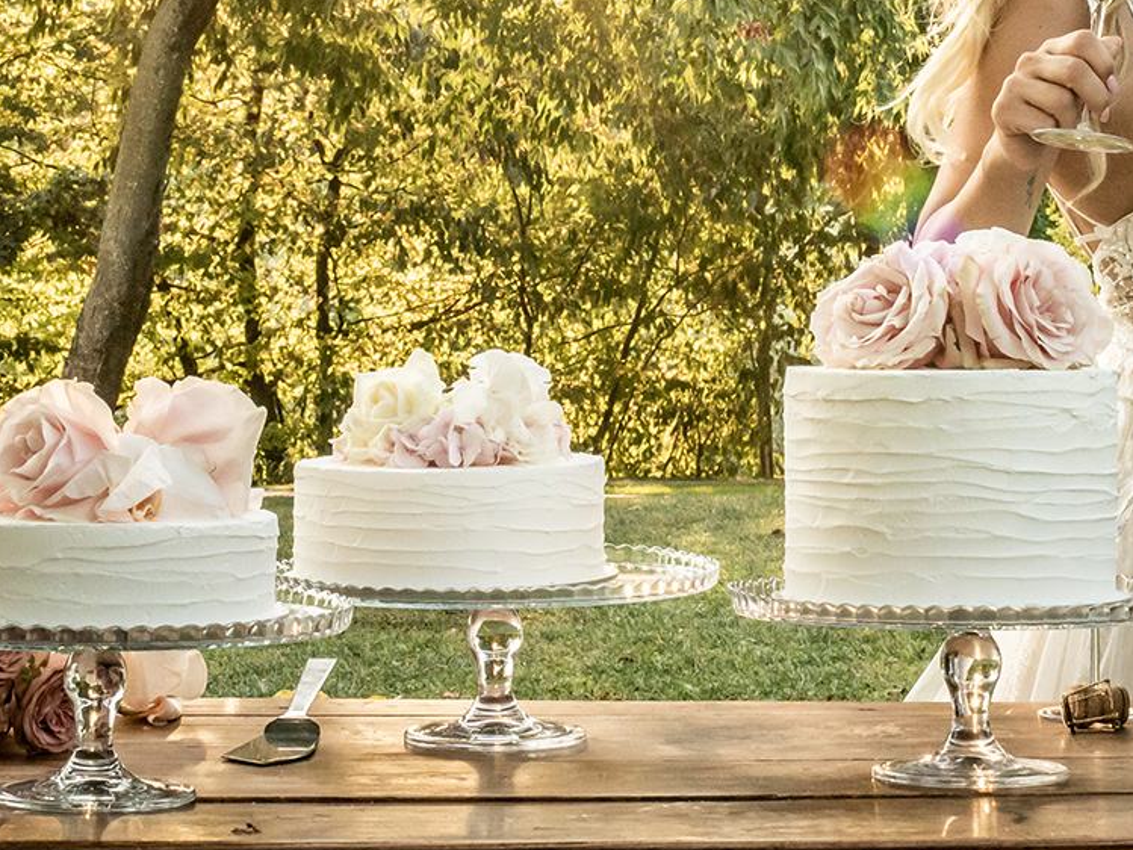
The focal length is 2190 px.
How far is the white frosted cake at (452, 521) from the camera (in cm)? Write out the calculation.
Opposite edges: (295, 525), (604, 521)
Actual size: about 33.7 cm
Apparent size = sqrt((604 - 295)^2 + (525 - 521)^2) = 309 px
Depth = focal length * actual size / apparent size = 2190 * 33.7 / 309 = 238.8 cm
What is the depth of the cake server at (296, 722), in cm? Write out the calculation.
Opposite edges: (333, 659), (240, 763)
Actual size: about 15.9 cm
Apparent size = sqrt((333 - 240)^2 + (763 - 659)^2) = 140 px
Depth = focal length * actual size / apparent size = 2190 * 15.9 / 140 = 248.7 cm
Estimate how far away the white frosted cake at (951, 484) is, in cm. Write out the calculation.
Opposite edges: (785, 480), (1118, 480)
Actual size: about 33.8 cm
Apparent size = 1118 - 785 = 333 px
Depth = focal length * actual size / apparent size = 2190 * 33.8 / 333 = 222.3 cm
